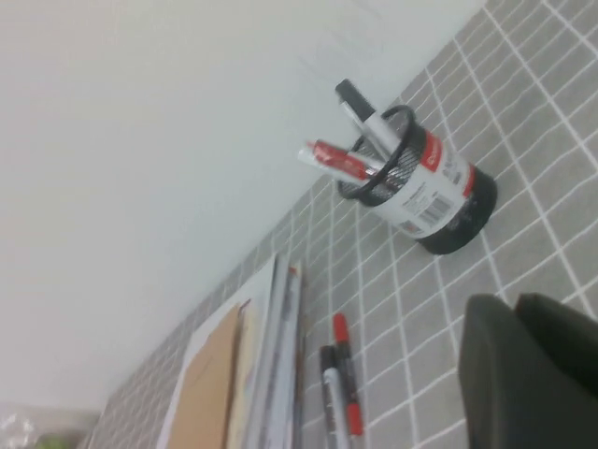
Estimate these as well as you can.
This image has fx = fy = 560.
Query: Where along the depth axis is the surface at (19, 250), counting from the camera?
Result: Roughly 101.4cm.
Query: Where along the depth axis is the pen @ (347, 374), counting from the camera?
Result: Roughly 50.0cm.
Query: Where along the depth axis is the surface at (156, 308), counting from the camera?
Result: Roughly 108.1cm.
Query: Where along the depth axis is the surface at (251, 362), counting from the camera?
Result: Roughly 55.2cm.
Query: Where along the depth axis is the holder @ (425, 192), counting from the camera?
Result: Roughly 44.4cm.
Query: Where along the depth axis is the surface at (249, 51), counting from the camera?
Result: Roughly 77.0cm.
